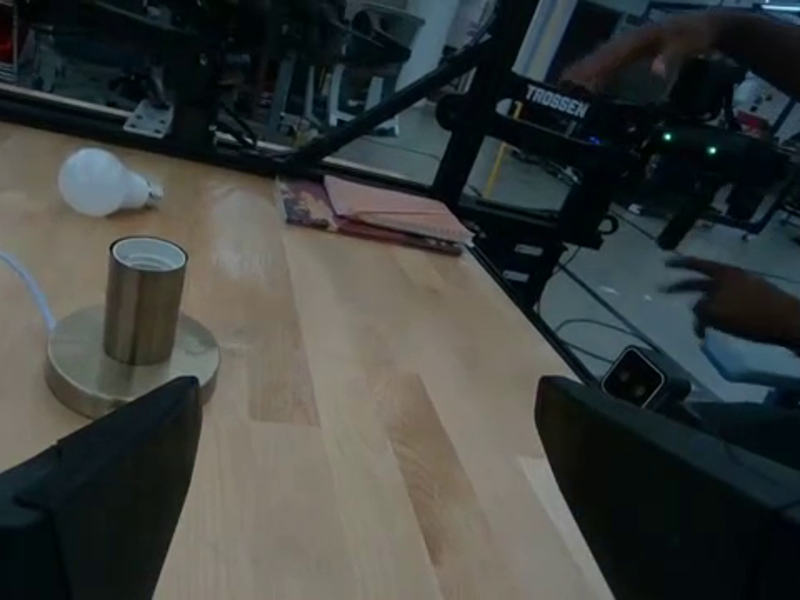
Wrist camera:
Work out how far the gripper fingertips are from the bulb at column 102, row 189.

About 431 mm straight-line.

